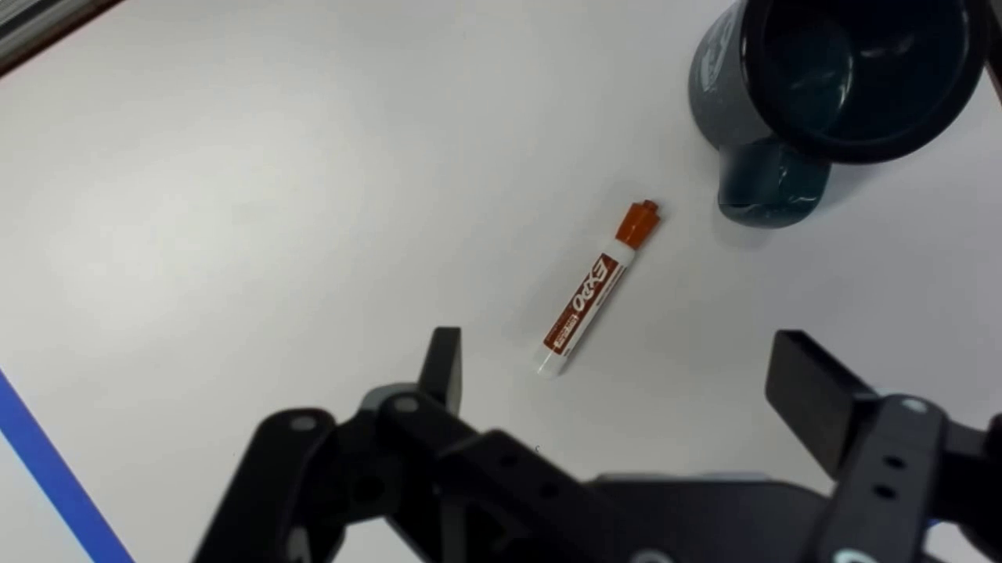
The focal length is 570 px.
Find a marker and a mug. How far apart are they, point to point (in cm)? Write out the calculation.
Marker: pixel (642, 217), depth ≈ 33.8 cm
Mug: pixel (833, 80), depth ≈ 31.9 cm
Difference across the image ≈ 12.6 cm
Depth difference = 33.8 - 31.9 = 1.9 cm
Distance = sqrt(difference across the image^2 + depth difference^2) = sqrt(12.6^2 + 1.9^2) = 12.7 cm
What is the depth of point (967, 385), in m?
0.358
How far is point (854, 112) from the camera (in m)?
0.309
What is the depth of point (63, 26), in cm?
33.5
